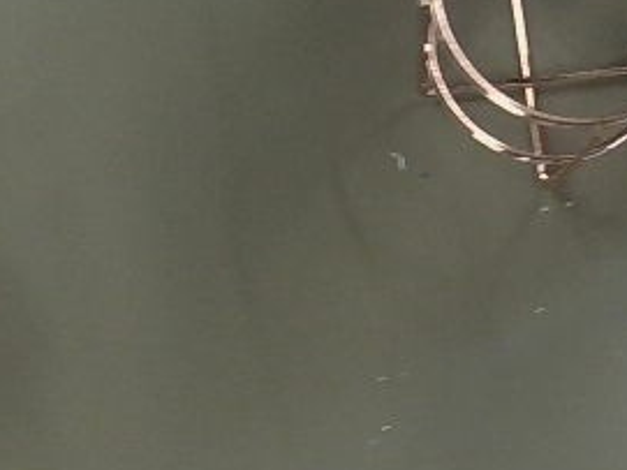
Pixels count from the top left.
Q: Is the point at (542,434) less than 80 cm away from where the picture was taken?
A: yes
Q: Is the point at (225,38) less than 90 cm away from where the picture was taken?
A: yes
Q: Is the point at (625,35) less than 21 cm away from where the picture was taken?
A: no
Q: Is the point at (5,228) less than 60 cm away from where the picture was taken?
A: yes
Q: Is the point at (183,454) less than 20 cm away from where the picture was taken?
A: no
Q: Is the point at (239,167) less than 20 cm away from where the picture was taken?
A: no
